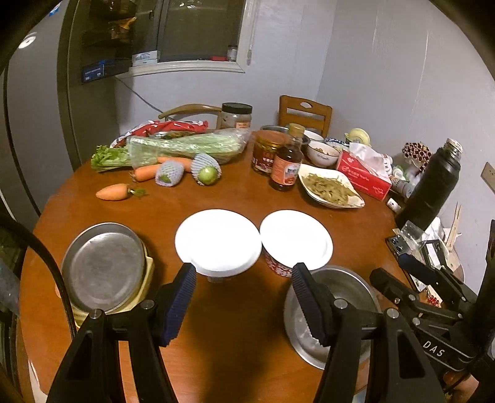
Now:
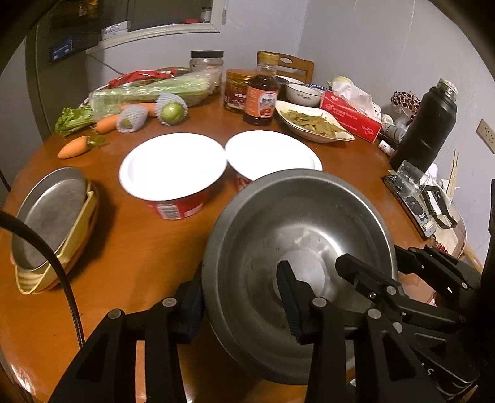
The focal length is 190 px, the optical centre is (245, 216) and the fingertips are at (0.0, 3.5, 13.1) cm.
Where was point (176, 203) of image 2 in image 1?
[224, 277]
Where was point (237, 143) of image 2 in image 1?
[269, 225]
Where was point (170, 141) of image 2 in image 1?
[213, 218]
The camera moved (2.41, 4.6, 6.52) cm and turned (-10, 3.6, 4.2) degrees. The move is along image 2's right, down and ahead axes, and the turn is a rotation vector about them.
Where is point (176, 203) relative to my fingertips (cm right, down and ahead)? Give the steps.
Same point in image 1: (224, 277)
Lens distortion: small
Without the rotation = (224, 277) rotated by (10, -3.6, -4.2) degrees = (216, 244)
Disparity in y = 244 - 203 = 41 px
Pixels from centre = 244 - 216 = 28 px
Depth = (focal length * move down - pixels from centre * move ahead) / disparity = (190 * 4.6 - 28 * 6.52) / 41 = (874 - 182.56) / 41 = 691.44 / 41 = 16.9 cm
Right of the camera ~ -6.4 cm
Down from the camera ~ -1.3 cm
Offset = (right, down, depth) - fingertips = (-6.4, -1.3, 16.9) - (0.0, 3.5, 13.1) = (-6.4, -4.8, 3.8) cm
Is that point where the fingertips would close? no
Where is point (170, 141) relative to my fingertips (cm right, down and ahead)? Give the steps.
Same point in image 1: (213, 218)
Lens distortion: too large to triangulate
Estimated depth ~ 19.5 cm
Right of the camera ~ -8.7 cm
Down from the camera ~ -8.6 cm
Offset = (right, down, depth) - fingertips = (-8.7, -8.6, 19.5) - (0.0, 3.5, 13.1) = (-8.7, -12.1, 6.4) cm
Is that point where the fingertips would close? no
